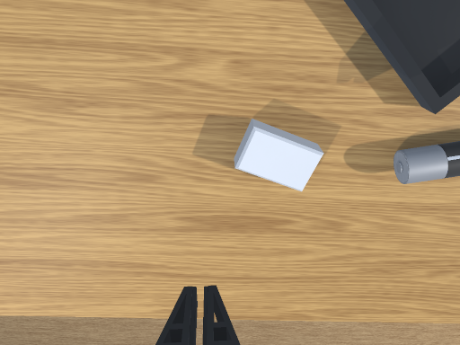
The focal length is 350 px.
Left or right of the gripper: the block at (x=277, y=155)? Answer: Right.
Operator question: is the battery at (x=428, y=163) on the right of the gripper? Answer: Yes.
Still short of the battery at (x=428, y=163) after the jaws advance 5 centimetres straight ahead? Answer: Yes.
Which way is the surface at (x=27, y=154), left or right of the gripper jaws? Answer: Left.
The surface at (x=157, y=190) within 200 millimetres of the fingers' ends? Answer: Yes.
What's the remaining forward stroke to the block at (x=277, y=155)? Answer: 76 millimetres.
